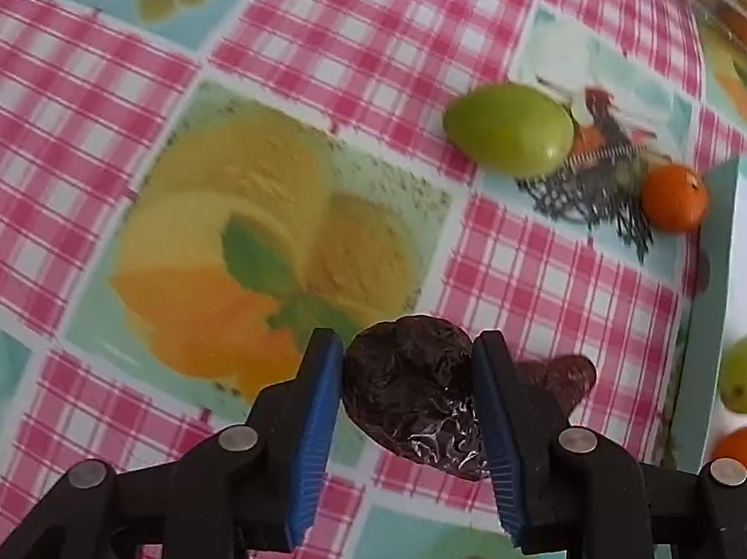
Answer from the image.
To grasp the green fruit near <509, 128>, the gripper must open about 4.8 cm.
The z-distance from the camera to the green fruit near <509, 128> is 18.5 cm.
